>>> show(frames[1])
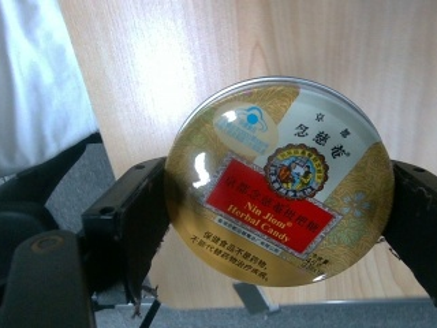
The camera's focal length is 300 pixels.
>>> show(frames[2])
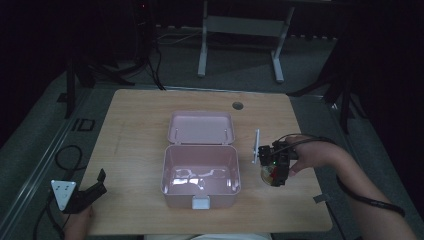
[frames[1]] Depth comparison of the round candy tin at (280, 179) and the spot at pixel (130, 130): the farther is the spot at pixel (130, 130).
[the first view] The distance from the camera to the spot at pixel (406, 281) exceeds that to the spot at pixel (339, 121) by 18 centimeters.
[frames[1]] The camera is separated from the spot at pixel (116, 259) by 7 centimeters.
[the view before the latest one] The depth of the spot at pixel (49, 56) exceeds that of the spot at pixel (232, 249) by 14 centimeters.
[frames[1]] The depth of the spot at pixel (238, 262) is 9 centimeters.
